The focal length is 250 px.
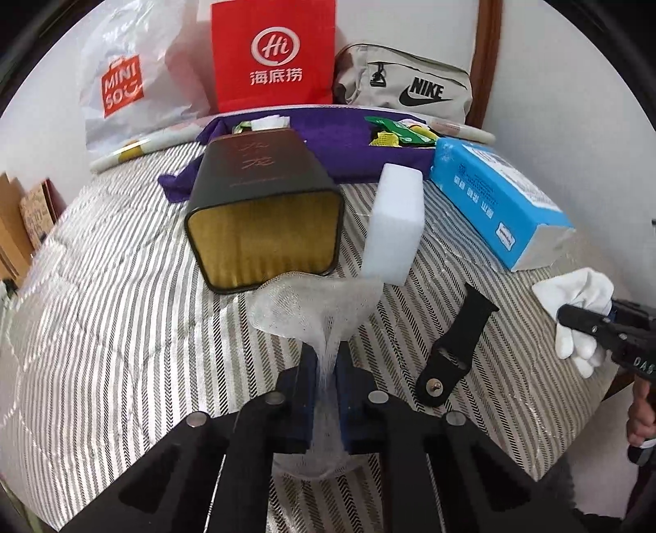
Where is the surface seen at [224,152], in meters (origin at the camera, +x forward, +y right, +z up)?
(0.143, -0.067, 0.089)

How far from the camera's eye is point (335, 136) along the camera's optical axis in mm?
325

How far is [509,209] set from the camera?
15.6 centimetres

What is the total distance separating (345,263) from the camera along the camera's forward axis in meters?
0.170

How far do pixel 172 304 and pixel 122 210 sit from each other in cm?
17.9

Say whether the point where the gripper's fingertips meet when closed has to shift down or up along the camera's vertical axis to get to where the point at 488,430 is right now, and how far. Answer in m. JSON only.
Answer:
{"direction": "down", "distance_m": 0.045}

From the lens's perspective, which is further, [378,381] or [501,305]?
[501,305]

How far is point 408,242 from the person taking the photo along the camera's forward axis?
13.1cm

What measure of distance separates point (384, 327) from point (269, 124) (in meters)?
0.273

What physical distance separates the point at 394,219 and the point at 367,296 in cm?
4.6

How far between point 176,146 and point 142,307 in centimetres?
33.7

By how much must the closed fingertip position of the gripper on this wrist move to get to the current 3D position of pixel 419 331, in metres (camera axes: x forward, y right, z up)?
(0.008, 0.056, 0.007)

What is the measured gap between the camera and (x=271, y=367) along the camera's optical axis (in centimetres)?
12.1

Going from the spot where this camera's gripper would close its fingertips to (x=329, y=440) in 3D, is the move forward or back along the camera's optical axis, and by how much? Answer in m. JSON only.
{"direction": "back", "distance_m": 0.034}

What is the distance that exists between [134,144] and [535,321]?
22.48 inches

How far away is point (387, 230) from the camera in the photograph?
0.422 feet

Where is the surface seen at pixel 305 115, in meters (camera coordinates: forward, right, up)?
(0.338, -0.029, 0.273)

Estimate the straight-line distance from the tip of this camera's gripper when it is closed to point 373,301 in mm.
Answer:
41

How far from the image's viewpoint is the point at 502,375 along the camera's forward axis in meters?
0.120

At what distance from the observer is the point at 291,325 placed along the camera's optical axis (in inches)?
4.90

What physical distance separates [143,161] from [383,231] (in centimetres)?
40.8

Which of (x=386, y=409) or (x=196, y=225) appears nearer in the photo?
(x=386, y=409)

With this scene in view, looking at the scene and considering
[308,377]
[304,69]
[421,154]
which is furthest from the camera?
[304,69]

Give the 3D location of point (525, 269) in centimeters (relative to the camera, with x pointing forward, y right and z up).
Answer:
(17.5, 18.3, 1.4)

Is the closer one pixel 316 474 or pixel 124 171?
pixel 316 474

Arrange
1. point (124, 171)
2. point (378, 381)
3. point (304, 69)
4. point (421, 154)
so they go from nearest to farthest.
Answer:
point (378, 381), point (421, 154), point (124, 171), point (304, 69)

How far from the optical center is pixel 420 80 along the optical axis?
0.370 metres
